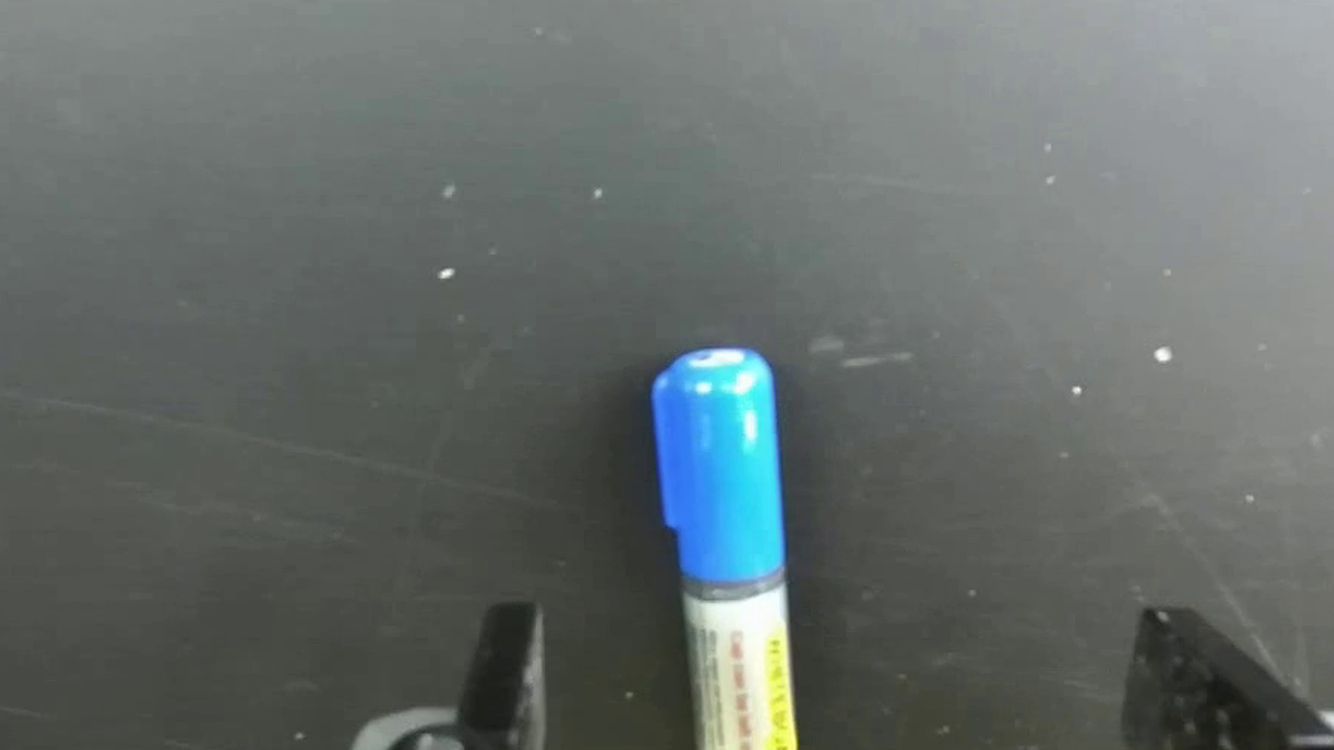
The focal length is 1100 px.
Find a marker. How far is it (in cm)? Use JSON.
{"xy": [714, 418], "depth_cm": 17.6}
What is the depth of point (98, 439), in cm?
19.5
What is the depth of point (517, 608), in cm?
15.3
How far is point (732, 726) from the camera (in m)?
0.197
